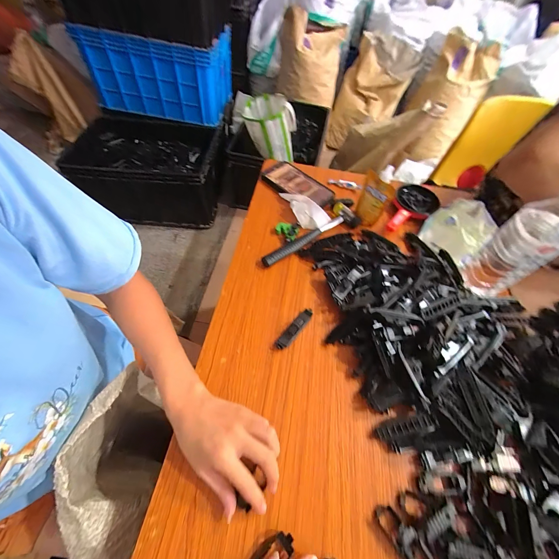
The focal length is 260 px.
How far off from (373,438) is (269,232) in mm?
365

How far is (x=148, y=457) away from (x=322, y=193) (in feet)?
2.029

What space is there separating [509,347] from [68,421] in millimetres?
616

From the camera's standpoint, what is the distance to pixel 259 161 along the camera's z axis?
1184 mm

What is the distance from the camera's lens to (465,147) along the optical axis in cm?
80.8

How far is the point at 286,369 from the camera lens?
36.1 centimetres

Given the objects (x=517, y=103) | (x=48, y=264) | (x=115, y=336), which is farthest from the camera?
(x=517, y=103)

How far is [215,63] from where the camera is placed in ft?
4.002

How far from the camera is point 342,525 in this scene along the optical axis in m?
0.276

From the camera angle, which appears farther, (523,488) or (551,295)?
(551,295)

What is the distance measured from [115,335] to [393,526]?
491 millimetres

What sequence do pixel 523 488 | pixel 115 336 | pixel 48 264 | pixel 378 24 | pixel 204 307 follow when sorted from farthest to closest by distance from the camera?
pixel 378 24
pixel 204 307
pixel 115 336
pixel 523 488
pixel 48 264

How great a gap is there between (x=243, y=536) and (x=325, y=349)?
0.224 m

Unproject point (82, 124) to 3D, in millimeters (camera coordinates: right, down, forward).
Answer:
(-1155, -907, 1502)

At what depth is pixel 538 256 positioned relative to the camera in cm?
34.7

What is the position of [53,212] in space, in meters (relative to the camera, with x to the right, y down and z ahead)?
(-0.197, -0.058, 0.224)

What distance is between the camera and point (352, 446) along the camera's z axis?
318mm

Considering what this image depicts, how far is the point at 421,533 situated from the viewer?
268 millimetres

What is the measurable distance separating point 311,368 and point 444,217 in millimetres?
385

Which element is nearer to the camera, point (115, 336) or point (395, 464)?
point (395, 464)

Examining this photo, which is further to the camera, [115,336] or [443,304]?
[115,336]

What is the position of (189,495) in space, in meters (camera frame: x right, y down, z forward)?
(-0.097, 0.235, 0.278)

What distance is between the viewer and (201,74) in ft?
3.881
